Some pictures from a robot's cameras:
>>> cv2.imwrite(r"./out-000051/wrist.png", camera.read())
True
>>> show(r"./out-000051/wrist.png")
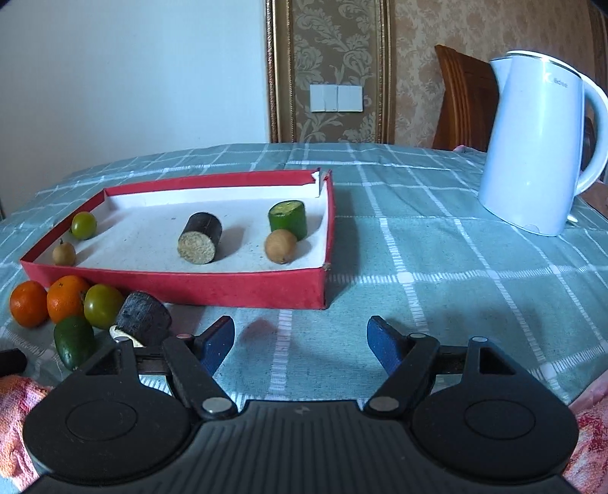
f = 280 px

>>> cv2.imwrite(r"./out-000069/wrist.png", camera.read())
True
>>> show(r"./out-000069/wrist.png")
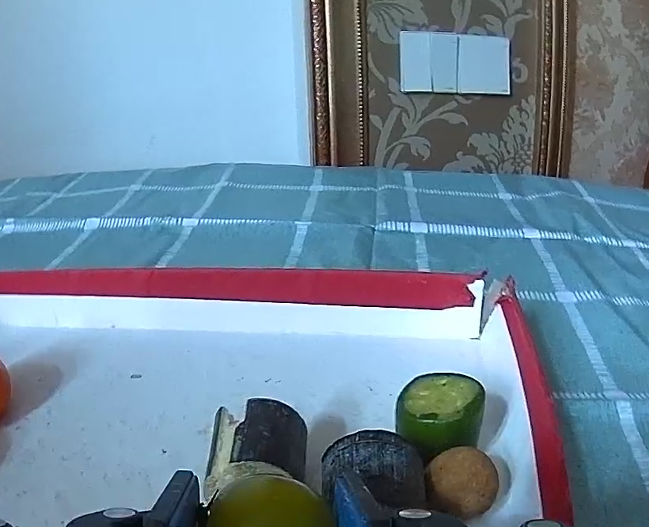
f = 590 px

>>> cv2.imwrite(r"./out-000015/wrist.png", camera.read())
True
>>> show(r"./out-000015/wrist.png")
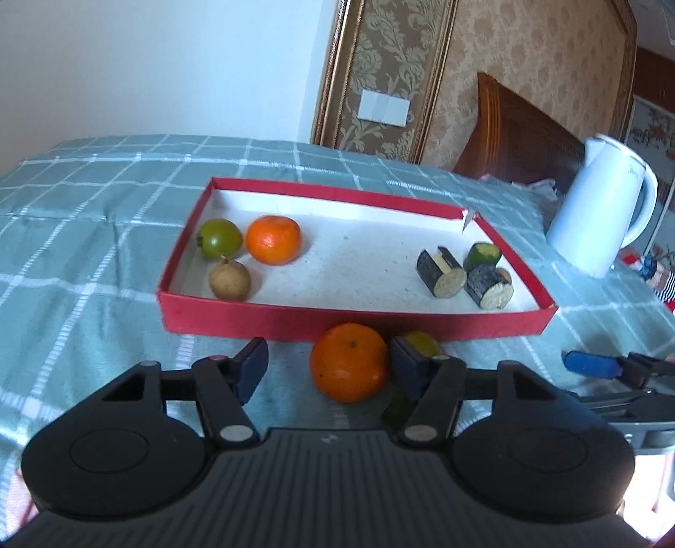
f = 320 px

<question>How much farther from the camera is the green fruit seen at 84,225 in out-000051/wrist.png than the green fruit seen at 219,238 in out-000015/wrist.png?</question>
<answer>0.037 m</answer>
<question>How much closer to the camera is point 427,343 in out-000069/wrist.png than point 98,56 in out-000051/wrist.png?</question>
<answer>0.296 m</answer>
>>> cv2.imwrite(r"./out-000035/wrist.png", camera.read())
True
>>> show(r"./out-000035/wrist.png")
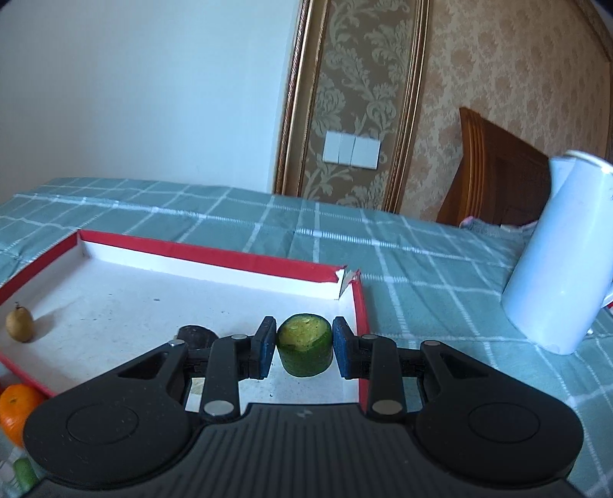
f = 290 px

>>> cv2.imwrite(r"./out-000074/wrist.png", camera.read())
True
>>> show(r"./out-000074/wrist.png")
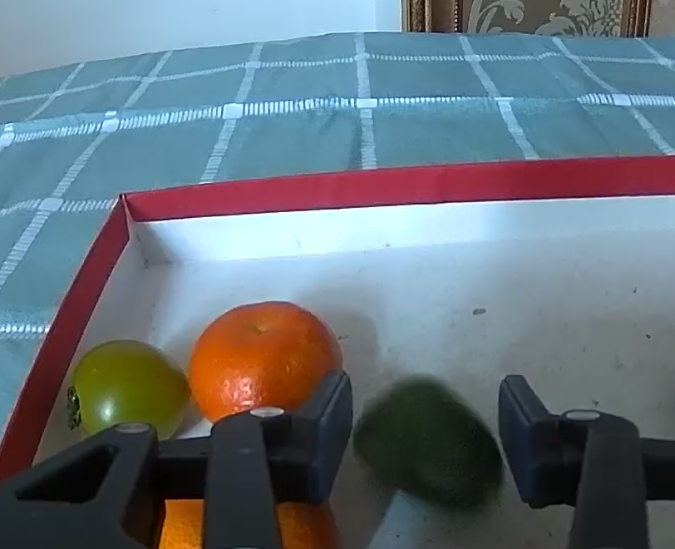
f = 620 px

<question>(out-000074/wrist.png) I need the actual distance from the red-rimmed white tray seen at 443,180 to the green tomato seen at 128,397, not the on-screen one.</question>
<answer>0.150 m</answer>
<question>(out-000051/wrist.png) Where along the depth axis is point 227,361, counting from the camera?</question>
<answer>0.155 m</answer>
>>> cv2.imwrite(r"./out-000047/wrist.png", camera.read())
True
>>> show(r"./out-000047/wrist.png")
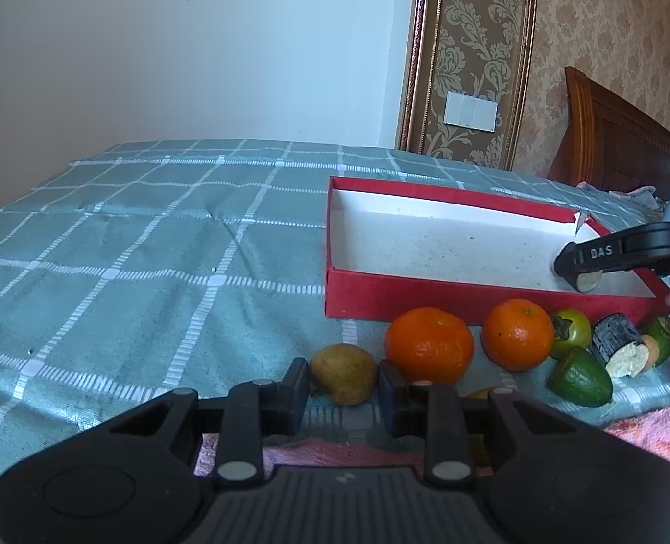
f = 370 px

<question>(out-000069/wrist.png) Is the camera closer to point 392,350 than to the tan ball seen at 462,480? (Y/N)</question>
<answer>N</answer>
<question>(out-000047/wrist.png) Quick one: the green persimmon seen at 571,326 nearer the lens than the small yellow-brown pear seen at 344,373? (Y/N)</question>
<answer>N</answer>
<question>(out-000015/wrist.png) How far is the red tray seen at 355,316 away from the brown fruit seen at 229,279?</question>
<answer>0.083 m</answer>
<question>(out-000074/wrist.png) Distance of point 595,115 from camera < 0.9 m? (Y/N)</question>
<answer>Y</answer>
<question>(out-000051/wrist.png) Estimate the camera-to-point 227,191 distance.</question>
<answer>0.334 m</answer>
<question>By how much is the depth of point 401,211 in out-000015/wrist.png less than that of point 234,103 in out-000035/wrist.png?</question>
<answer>0.375 m</answer>
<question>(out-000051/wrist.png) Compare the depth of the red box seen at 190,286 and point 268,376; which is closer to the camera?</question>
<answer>point 268,376</answer>
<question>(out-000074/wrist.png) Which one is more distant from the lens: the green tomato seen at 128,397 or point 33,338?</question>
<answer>point 33,338</answer>
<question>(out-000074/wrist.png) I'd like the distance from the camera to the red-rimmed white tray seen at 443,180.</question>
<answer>0.249 m</answer>
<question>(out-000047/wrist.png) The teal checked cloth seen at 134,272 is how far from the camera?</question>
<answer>0.242 m</answer>
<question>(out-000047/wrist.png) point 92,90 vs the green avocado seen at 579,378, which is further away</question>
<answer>point 92,90</answer>
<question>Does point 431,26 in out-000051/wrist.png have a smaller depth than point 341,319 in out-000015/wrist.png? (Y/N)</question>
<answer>N</answer>
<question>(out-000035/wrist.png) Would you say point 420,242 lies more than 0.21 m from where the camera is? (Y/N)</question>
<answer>Y</answer>
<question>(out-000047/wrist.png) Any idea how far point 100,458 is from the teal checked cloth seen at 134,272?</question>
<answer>0.216 m</answer>
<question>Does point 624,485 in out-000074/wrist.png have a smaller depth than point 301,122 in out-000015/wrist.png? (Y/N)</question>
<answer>Y</answer>
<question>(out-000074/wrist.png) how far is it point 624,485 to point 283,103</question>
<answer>0.365 m</answer>
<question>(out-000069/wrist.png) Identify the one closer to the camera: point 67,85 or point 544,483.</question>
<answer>point 544,483</answer>
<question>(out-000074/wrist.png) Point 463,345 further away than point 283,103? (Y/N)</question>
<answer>N</answer>
